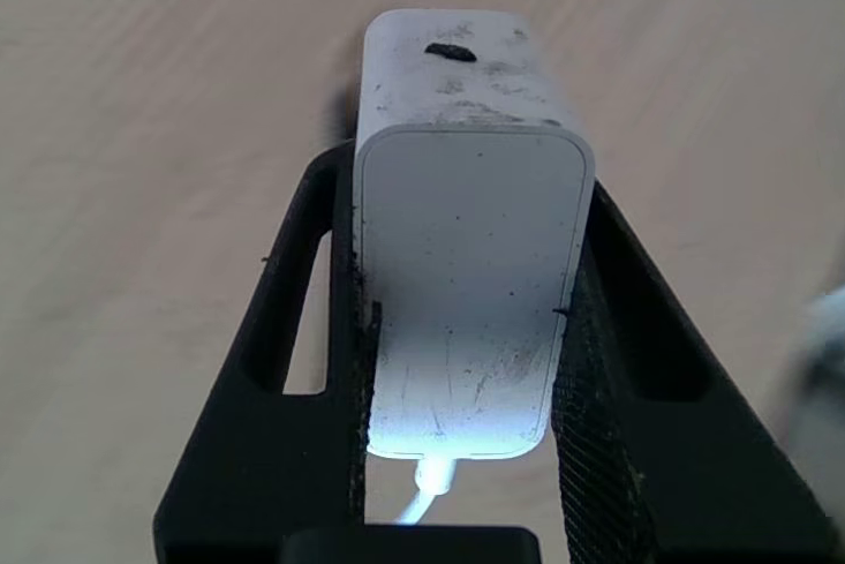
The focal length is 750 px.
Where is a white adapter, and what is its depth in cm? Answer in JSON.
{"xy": [472, 168], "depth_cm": 9.4}
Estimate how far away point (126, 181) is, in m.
0.262
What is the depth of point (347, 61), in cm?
28.9
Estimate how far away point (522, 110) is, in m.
0.095
